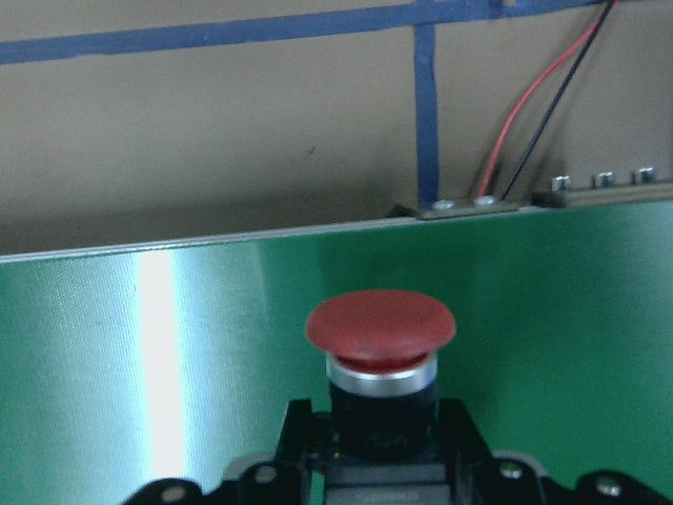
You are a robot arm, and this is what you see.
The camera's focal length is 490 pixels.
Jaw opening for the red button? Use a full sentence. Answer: To fit around the red button, the fingers should spread 4.2cm.
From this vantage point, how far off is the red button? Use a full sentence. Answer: The red button sits 13.3cm from the camera.
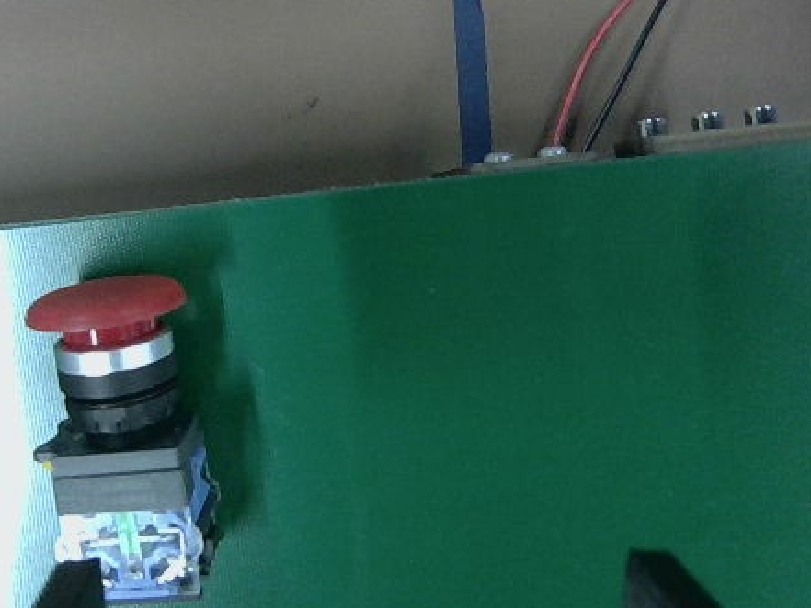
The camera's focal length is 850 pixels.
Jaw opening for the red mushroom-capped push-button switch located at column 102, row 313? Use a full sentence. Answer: To fit around the red mushroom-capped push-button switch located at column 102, row 313, the fingers should spread 1.8cm.
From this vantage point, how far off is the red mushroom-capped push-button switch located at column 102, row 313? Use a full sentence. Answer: The red mushroom-capped push-button switch located at column 102, row 313 sits 21.1cm from the camera.
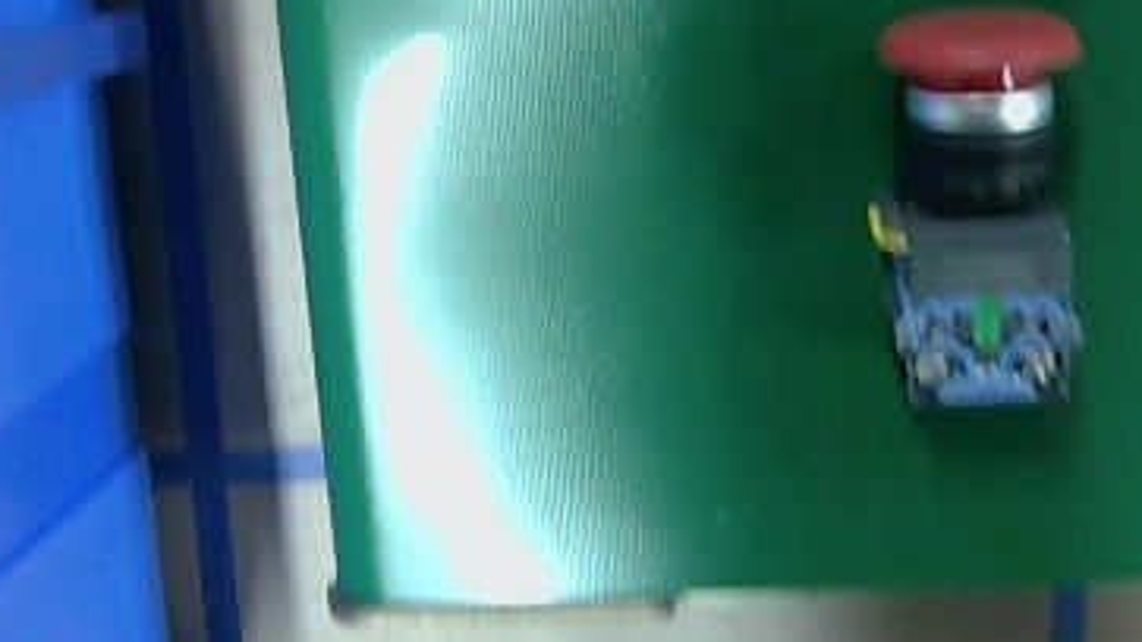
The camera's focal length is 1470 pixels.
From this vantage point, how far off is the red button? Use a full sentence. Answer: The red button sits 30.8cm from the camera.
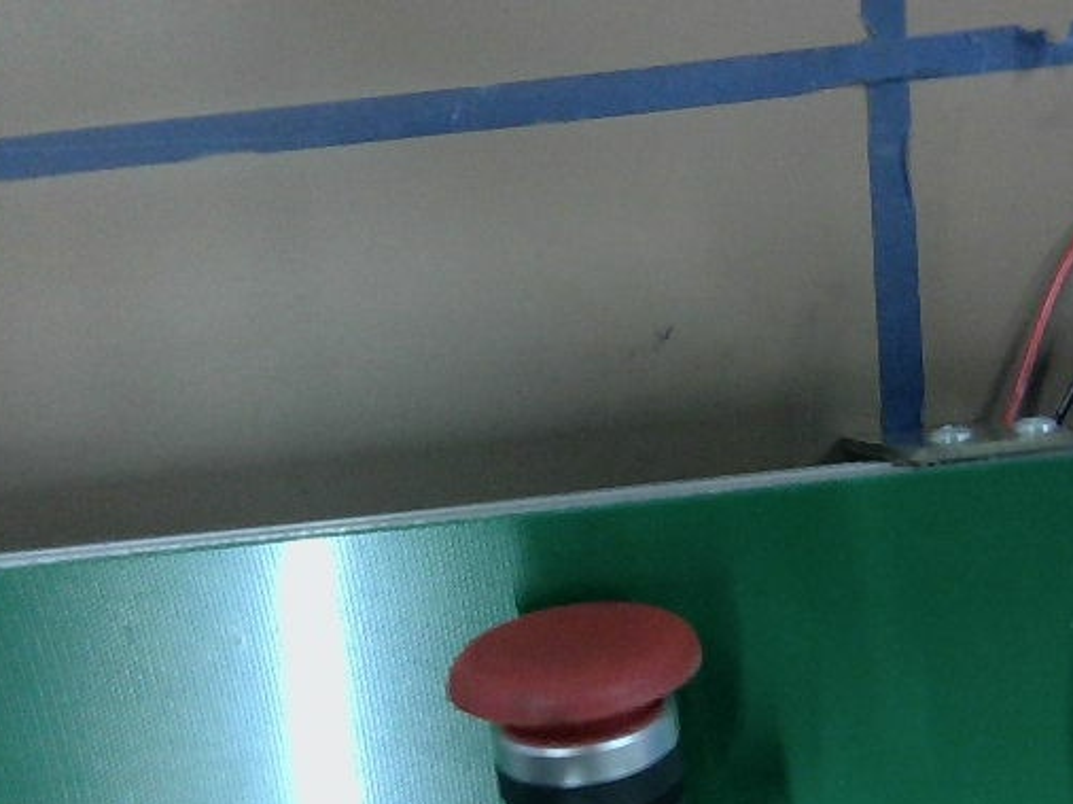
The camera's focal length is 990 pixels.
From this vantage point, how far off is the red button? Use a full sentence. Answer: The red button sits 14.8cm from the camera.
